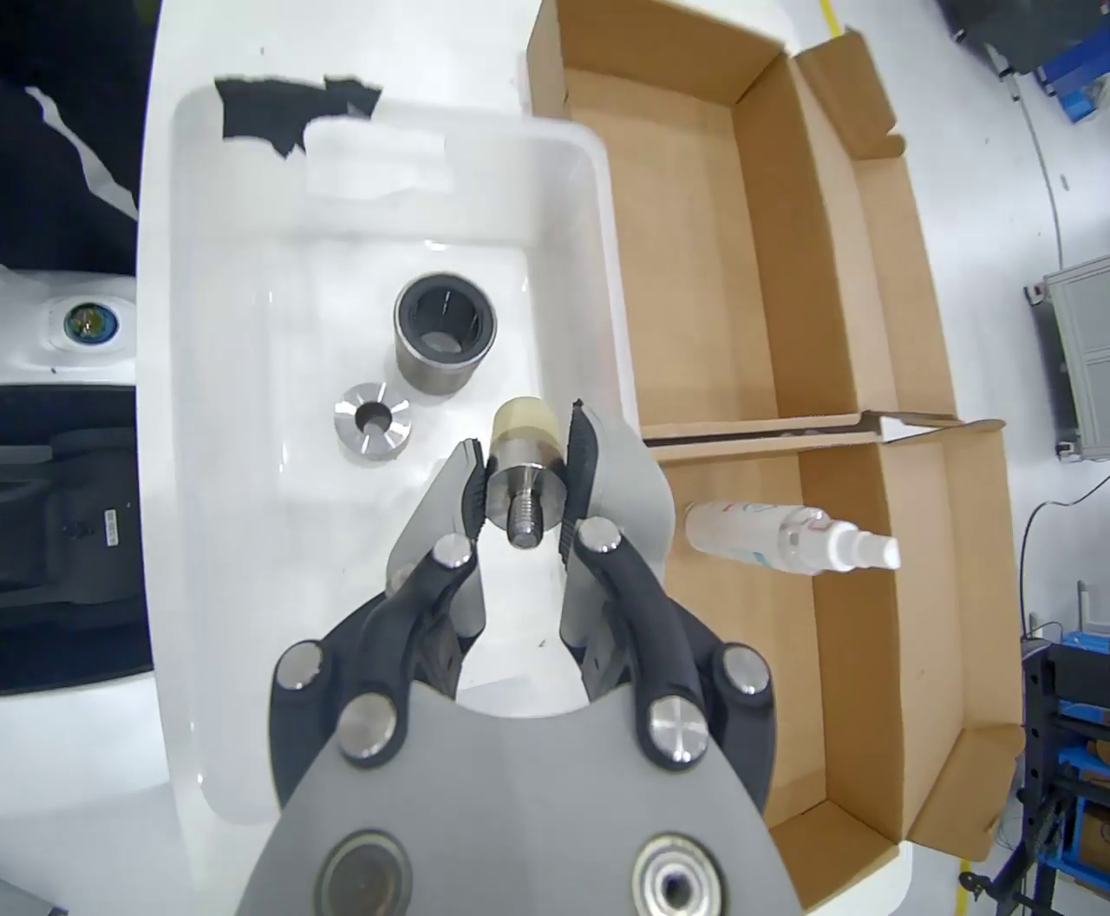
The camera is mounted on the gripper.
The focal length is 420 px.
A grasp on the white spray bottle requires a jaw opening of about 39 mm.
Checking the black cylindrical sleeve against the cream cap, the one with less depth is the cream cap.
The estimated distance from the silver slotted disc located at (374,421) to the cream cap located at (520,468) is 136 mm.
From the look of it, the silver slotted disc is 220 mm from the camera.
The white spray bottle sits 232 mm from the camera.
